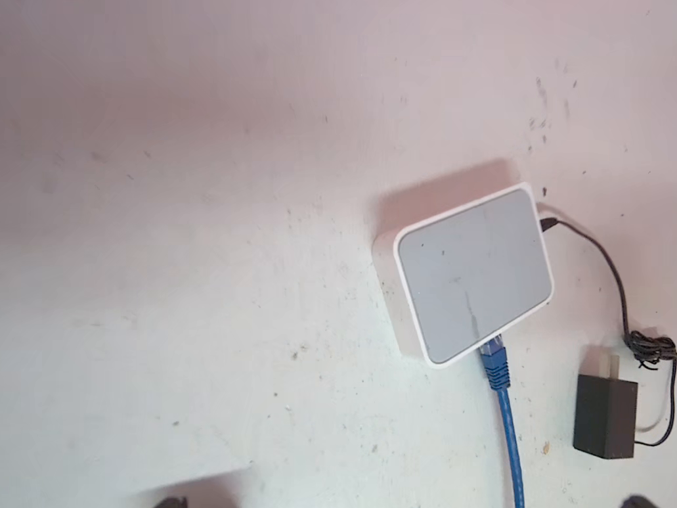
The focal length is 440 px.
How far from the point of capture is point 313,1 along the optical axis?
0.743 feet

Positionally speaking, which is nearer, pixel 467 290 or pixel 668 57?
pixel 467 290

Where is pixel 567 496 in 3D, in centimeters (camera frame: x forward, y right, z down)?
(27.8, 15.9, 15.7)

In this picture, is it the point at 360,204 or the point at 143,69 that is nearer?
the point at 143,69

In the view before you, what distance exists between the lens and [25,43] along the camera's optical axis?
7.06 inches

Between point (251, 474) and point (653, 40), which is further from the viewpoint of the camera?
point (653, 40)

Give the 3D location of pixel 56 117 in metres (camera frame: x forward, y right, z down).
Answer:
(0.181, -0.101, -0.046)

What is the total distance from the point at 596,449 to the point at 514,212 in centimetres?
16.2

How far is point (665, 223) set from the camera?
347mm

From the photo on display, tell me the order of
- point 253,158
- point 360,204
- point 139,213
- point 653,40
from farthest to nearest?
point 653,40 → point 360,204 → point 253,158 → point 139,213

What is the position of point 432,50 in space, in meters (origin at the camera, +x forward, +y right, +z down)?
(0.255, 0.056, -0.110)

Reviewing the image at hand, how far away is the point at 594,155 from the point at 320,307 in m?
0.24

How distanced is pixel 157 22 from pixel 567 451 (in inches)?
12.83

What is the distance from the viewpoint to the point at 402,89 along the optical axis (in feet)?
0.80

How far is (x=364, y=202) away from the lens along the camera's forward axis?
231mm

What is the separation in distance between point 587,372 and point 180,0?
31.7 cm

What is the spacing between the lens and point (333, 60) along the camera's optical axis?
0.23 metres

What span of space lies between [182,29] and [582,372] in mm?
306

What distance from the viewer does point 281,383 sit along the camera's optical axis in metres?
0.21

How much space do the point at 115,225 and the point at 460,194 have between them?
175 millimetres

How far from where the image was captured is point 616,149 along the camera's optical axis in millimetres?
324

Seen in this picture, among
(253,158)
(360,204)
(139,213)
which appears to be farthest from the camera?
(360,204)

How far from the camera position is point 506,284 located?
24.0 centimetres
